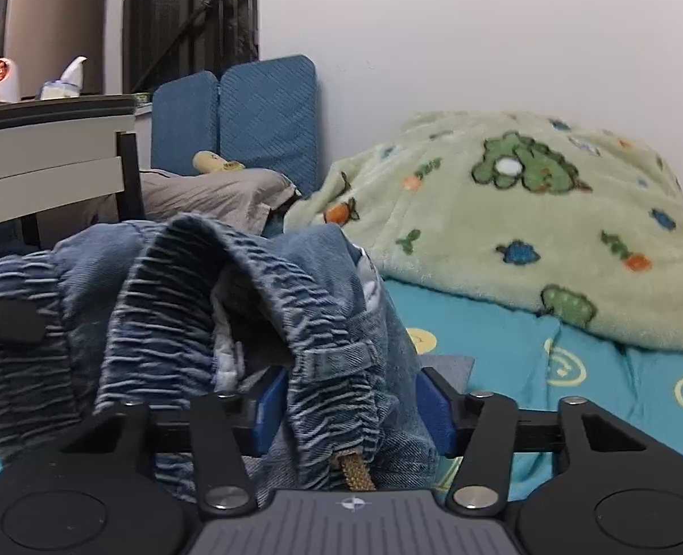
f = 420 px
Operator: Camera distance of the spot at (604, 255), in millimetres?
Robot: 461 millimetres
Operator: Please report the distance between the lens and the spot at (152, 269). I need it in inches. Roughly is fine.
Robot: 6 inches
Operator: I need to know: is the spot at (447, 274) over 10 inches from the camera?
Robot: yes
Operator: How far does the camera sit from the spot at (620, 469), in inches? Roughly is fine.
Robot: 2 inches
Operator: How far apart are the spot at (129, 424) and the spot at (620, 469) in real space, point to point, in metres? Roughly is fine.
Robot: 0.09 metres
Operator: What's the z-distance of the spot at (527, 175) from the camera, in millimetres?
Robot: 579 millimetres
